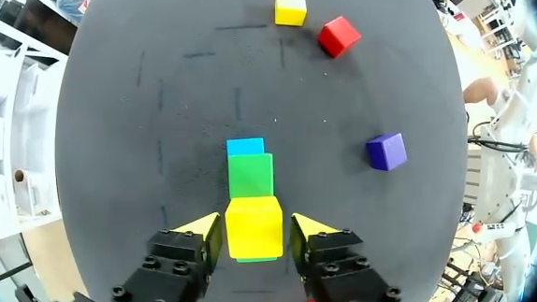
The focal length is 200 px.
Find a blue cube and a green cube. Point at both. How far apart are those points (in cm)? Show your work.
Blue cube: at (253, 146), depth ~ 15.8 cm
Green cube: at (251, 170), depth ~ 12.9 cm
Offset across the image ~ 1.5 cm
Depth offset = 15.8 - 12.9 = 2.9 cm
Total distance = sqrt(offset across the image**2 + depth offset**2) = sqrt(1.5**2 + 2.9**2) = 3.3 cm
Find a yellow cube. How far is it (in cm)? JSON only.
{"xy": [253, 217], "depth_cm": 9.9}
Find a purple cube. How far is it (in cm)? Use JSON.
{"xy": [386, 149], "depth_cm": 15.7}
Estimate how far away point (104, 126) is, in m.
0.190
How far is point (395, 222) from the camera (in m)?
0.183
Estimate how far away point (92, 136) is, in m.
0.189
